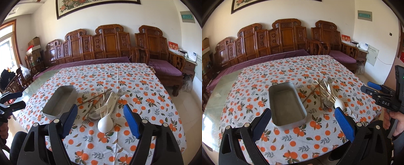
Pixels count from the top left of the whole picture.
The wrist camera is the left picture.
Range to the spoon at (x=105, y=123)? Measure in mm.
around 240 millimeters

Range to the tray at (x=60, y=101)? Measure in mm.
around 394 millimeters

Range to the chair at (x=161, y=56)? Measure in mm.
around 1055 millimeters

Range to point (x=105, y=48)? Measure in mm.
around 1298 millimeters

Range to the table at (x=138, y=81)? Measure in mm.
around 454 millimeters

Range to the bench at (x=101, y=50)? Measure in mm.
around 1331 millimeters

